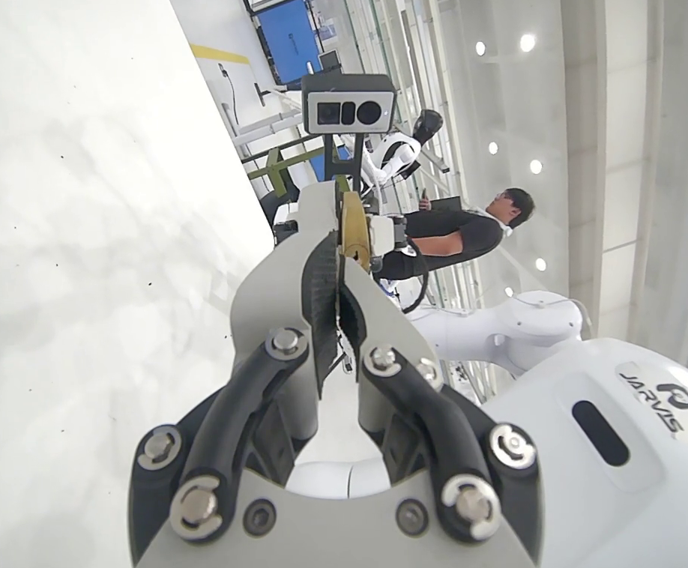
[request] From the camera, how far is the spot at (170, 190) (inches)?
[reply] 15.2
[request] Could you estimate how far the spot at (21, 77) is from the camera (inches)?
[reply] 8.8
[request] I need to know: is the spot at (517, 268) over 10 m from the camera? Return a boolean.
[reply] False
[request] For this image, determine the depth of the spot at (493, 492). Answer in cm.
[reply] 6.2
